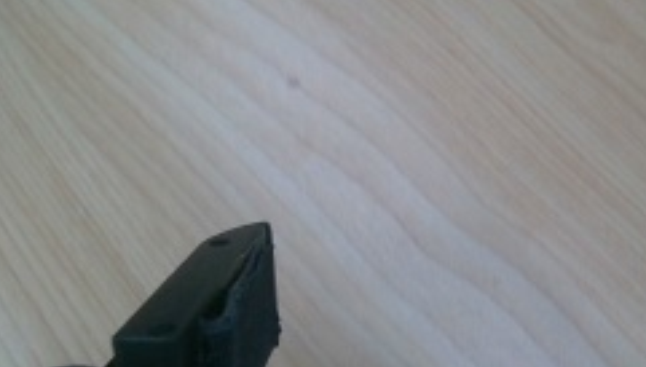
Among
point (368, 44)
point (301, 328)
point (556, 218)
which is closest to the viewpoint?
point (301, 328)

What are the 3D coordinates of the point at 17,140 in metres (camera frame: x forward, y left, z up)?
(0.179, 0.084, 0.012)

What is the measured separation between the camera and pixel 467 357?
162 mm

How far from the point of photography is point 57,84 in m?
0.19

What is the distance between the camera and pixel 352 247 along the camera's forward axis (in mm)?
174

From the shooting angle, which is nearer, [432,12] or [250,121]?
[250,121]

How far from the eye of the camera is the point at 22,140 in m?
0.18

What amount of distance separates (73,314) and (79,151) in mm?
48

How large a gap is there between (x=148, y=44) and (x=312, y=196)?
0.240ft

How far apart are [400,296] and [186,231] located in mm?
64

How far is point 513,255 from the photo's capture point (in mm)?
178

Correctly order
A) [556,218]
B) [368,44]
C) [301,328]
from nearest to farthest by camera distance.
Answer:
[301,328] → [556,218] → [368,44]

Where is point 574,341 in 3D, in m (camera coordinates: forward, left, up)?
(0.166, -0.077, -0.048)

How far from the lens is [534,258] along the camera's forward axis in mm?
178

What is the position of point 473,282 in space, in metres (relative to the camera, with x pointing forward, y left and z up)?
(0.172, -0.046, -0.030)

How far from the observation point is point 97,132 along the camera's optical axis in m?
0.18

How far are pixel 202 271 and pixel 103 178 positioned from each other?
0.341 feet

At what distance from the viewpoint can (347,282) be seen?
0.554 feet

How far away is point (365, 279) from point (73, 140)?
93 mm

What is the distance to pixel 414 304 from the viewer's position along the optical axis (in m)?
0.17

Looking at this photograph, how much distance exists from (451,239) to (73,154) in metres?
0.11

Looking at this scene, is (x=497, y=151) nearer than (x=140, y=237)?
No

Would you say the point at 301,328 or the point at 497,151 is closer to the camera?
the point at 301,328
